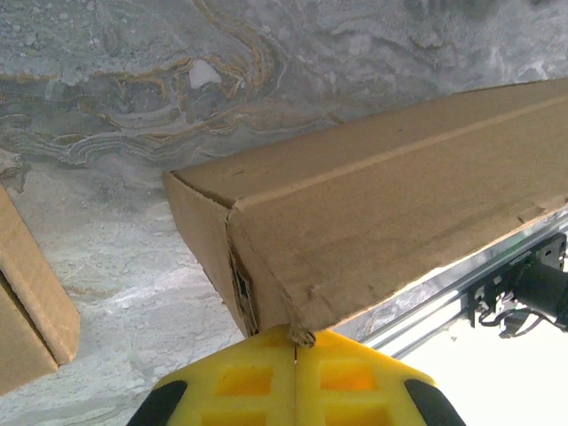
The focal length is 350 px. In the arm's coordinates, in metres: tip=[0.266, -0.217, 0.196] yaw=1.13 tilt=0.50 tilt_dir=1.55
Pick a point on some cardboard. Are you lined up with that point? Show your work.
Cardboard: pixel (308, 228)
Going straight down, the gripper lands at: (262, 307)
Gap right in the image ≈ 0.014 m
Gap up in the image ≈ 0.027 m
Image right, in the arm's axes = (cos(yaw), sin(yaw)) = (cos(1.13), sin(1.13)) = (0.427, 0.904)
Image up, in the arm's axes = (-sin(yaw), cos(yaw)) = (-0.904, 0.427)
Move = gap right × image right + gap up × image up = 0.014 × (0.427, 0.904) + 0.027 × (-0.904, 0.427) = (-0.018, 0.024) m
Goal = tip + move = (0.266, -0.217) + (-0.018, 0.024) = (0.248, -0.193) m
Distance to move = √((-0.018)² + 0.024²) = 0.030 m
Lined up (within 0.02 m)? 0.030 ≥ 0.02, so no
